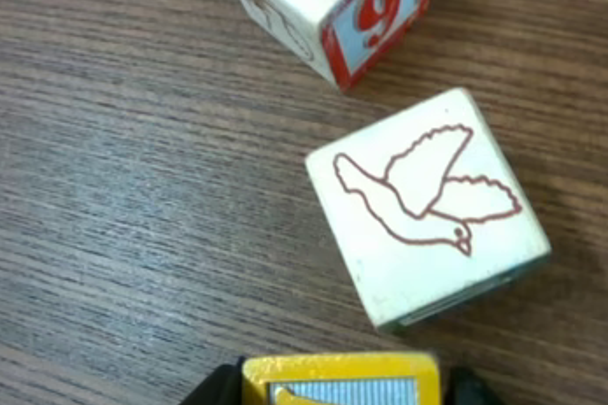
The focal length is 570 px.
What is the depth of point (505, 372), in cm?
10.9
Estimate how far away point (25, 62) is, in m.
0.148
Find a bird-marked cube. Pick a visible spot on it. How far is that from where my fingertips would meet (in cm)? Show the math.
Where the fingertips would meet: pixel (343, 393), depth ≈ 9.5 cm
Bird-marked cube: pixel (423, 197), depth ≈ 9.1 cm
Ahead = object depth − fingertip depth = 9.1 − 9.5 = -0.4 cm
Right of the fingertips ≈ 1.3 cm
Down from the fingertips ≈ -3.3 cm
Total distance = √(ahead² + right² + down²) = √((-0.4)² + 1.3² + (-3.3)²) = 3.6 cm
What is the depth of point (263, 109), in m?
0.133
